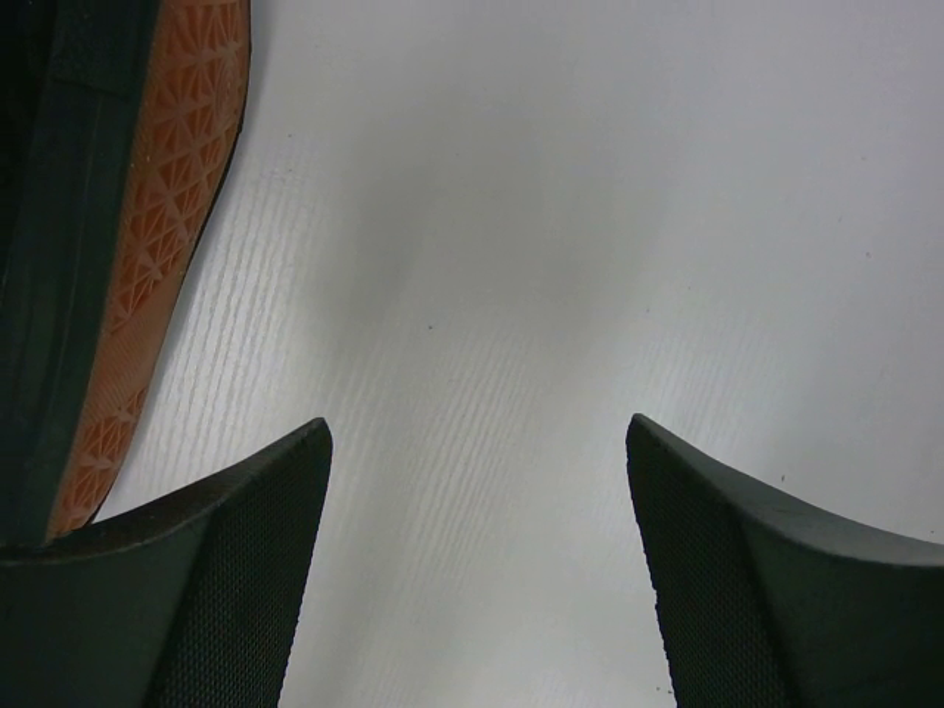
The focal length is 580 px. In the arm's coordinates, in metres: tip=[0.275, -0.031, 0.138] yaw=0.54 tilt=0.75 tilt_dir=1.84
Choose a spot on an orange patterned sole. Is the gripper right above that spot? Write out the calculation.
Orange patterned sole: at (155, 221)
Where the gripper would land: (409, 353)
Error right in the image: about -0.088 m
Error up in the image: about 0.056 m
Image right, in the arm's axes = (cos(yaw), sin(yaw)) = (cos(0.54), sin(0.54)) = (0.858, 0.514)
Image up, in the arm's axes = (-sin(yaw), cos(yaw)) = (-0.514, 0.858)
Move = error right * image right + error up * image up = -0.088 * (0.858, 0.514) + 0.056 * (-0.514, 0.858) = (-0.104, 0.003) m
Goal = tip + move = (0.275, -0.031) + (-0.104, 0.003) = (0.171, -0.028) m
Length of the move = sqrt((-0.104)^2 + 0.003^2) = 0.104 m
Lined up (within 0.02 m)? 0.104 >= 0.02, so no
